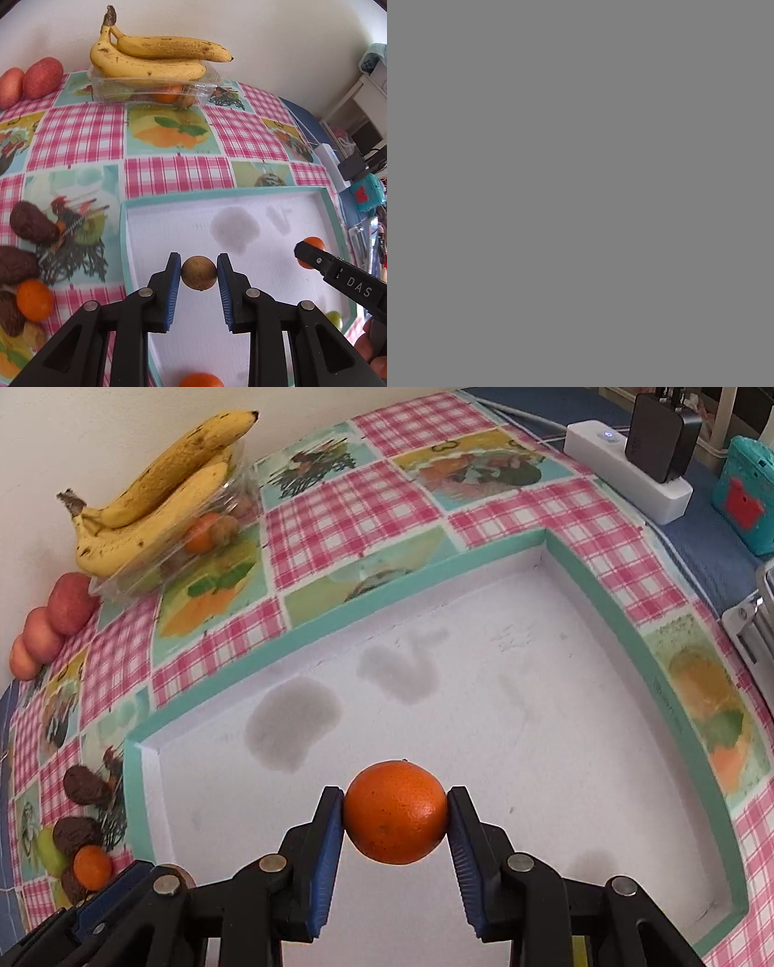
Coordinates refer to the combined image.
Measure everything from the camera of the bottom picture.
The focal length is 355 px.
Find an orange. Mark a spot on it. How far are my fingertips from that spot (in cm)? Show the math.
Where the fingertips would meet: pixel (394, 803), depth ≈ 12.9 cm
Orange: pixel (396, 812), depth ≈ 10.2 cm
Ahead = object depth - fingertip depth = 10.2 - 12.9 = -2.7 cm
Right of the fingertips ≈ 0.0 cm
Down from the fingertips ≈ -0.5 cm
Straight-line distance = √(ahead² + right² + down²) = √((-2.7)² + 0.0² + (-0.5)²) = 2.7 cm
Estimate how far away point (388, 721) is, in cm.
17.6
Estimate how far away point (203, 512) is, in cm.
21.0
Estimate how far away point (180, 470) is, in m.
0.215
